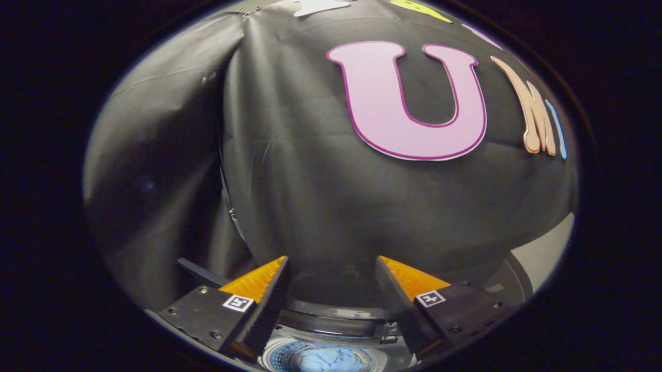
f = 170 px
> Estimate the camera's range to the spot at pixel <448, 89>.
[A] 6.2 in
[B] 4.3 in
A
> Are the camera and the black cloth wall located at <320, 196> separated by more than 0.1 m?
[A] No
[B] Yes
B
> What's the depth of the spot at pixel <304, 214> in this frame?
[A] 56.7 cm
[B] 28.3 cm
B
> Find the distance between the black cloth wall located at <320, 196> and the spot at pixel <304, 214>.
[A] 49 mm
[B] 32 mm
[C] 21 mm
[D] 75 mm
A
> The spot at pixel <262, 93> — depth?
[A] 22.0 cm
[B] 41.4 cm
A
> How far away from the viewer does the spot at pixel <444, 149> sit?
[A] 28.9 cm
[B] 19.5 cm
B
